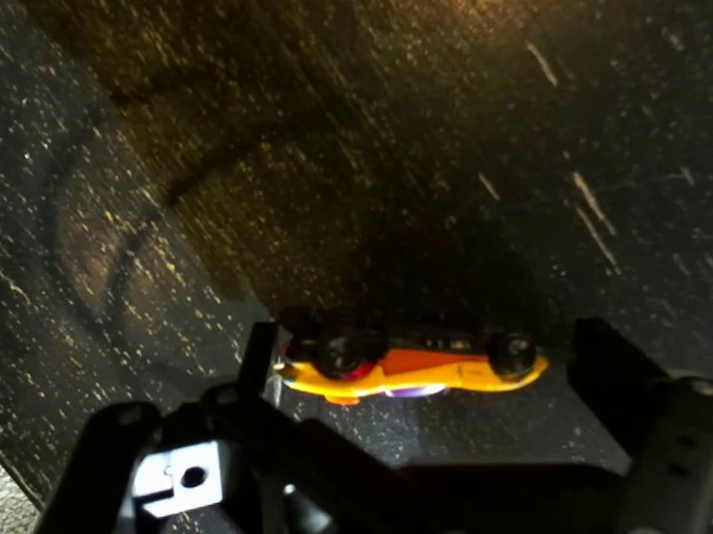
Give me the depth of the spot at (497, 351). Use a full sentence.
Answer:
As far as I can tell, the spot at (497, 351) is 0.144 meters from the camera.
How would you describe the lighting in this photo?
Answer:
The lighting is uneven and mostly dim, with a warm glow near the top and dark shadows elsewhere.
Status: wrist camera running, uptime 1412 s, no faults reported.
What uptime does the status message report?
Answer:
1412 s
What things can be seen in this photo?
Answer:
A toy car, a black gripper and a dark, speckled and scratched surface are in view.
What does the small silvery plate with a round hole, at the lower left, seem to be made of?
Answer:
It seems to be made of metal.
